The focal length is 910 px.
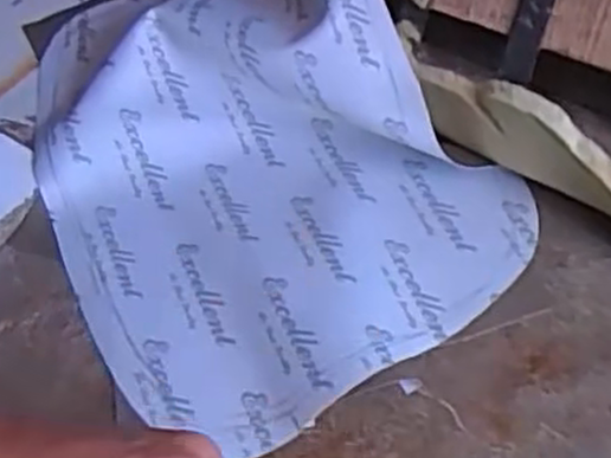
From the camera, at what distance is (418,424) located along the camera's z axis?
0.659 meters

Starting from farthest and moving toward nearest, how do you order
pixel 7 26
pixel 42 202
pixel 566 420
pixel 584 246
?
pixel 7 26
pixel 42 202
pixel 584 246
pixel 566 420

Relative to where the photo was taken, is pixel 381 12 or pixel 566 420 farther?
pixel 381 12

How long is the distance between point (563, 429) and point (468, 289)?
0.130 metres

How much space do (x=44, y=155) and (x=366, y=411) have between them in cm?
39.2

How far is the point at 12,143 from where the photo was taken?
860 millimetres

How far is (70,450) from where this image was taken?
0.316 metres

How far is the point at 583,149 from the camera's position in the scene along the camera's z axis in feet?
2.302

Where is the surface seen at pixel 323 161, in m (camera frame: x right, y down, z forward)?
(0.017, -0.062, 0.825)

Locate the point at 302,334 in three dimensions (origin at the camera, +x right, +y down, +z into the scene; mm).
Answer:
(-3, 80, 697)

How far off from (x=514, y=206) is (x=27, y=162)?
17.53 inches

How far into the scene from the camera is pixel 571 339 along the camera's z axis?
0.694 meters

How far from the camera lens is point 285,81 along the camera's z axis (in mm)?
795

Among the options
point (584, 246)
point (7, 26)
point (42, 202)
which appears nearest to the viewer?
point (584, 246)

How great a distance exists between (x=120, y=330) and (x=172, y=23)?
0.299 m

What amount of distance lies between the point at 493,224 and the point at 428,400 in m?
0.174

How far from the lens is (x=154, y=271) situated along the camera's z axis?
0.773 meters

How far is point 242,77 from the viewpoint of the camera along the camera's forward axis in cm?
85.1

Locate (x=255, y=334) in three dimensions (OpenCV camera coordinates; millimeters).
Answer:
(-40, 83, 714)

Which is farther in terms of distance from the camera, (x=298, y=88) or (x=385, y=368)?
(x=298, y=88)

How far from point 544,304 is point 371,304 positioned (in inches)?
5.27

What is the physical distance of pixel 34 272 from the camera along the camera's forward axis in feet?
2.600

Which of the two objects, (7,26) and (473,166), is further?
(7,26)
